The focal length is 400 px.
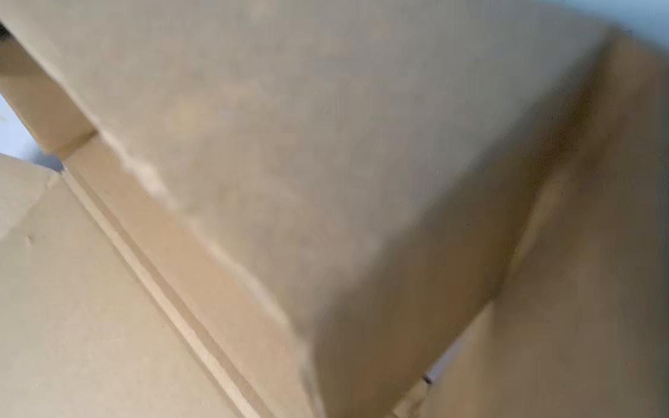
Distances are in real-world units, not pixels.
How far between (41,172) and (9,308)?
9.7 centimetres

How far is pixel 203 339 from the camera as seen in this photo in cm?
20.8

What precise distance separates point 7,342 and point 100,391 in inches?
3.48

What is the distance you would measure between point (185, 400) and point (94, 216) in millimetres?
136

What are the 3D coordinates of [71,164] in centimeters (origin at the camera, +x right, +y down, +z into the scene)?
(-19.4, -3.1, 27.2)

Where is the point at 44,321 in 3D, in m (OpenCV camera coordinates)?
(-0.189, 0.069, 0.230)

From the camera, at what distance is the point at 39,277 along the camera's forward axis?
243 millimetres

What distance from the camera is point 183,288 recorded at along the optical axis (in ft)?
0.726

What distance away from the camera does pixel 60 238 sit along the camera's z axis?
0.251 meters

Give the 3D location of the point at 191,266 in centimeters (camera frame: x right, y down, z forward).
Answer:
(-8.5, 3.2, 22.6)

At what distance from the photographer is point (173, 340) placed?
210mm

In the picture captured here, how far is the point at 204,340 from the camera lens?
20.8cm

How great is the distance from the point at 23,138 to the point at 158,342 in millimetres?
231

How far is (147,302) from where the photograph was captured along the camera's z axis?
0.221 metres

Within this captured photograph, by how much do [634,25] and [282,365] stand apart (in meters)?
0.244

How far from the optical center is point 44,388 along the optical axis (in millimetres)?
214

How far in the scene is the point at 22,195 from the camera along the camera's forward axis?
0.892 feet
